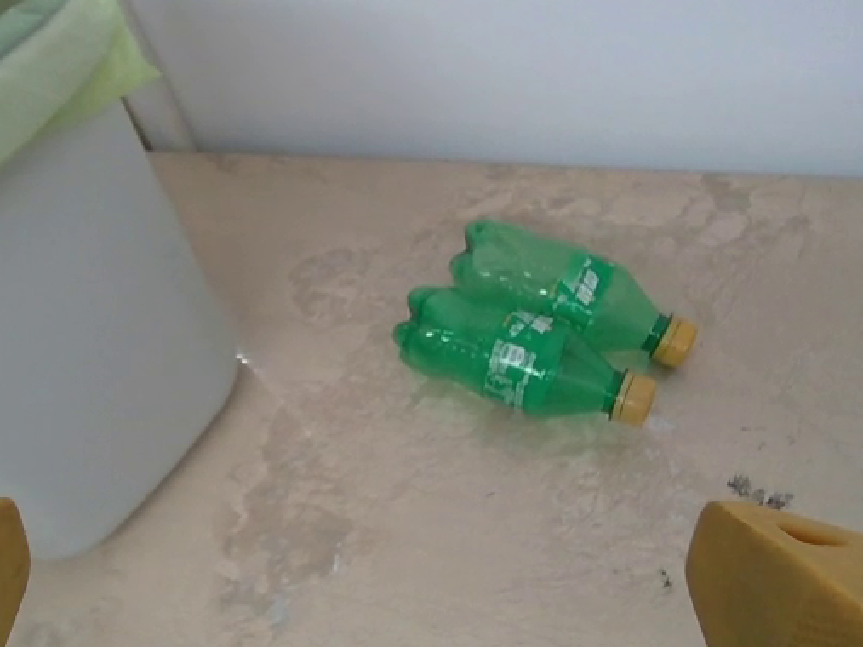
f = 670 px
To grasp the green plastic bottles seen at <518, 363>, the jaws have to slide right.
Only counting the approach direction, the green plastic bottles seen at <518, 363> is forward of the fingertip plane by 27 cm.
